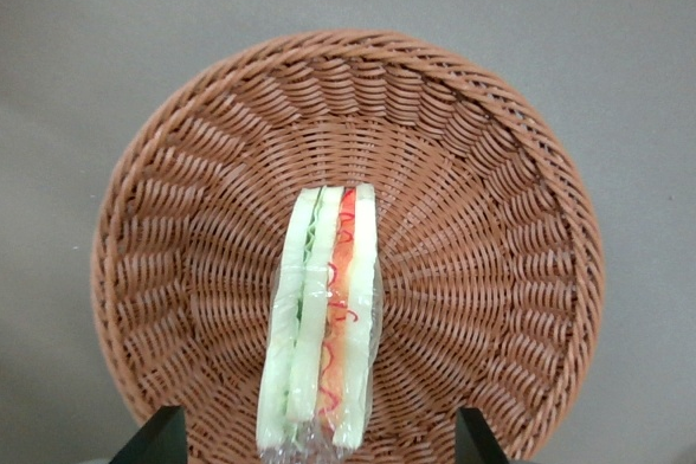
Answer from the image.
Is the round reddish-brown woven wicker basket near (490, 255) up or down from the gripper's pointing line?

In the end effector's frame, the vertical direction toward the round reddish-brown woven wicker basket near (490, 255) is up.

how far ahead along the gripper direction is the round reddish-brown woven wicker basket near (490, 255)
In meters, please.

The round reddish-brown woven wicker basket near (490, 255): 0.138 meters.

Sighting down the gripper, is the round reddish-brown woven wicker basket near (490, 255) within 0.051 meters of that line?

no

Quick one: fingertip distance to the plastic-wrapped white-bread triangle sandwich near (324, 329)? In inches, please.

Distance is 2.4 inches.

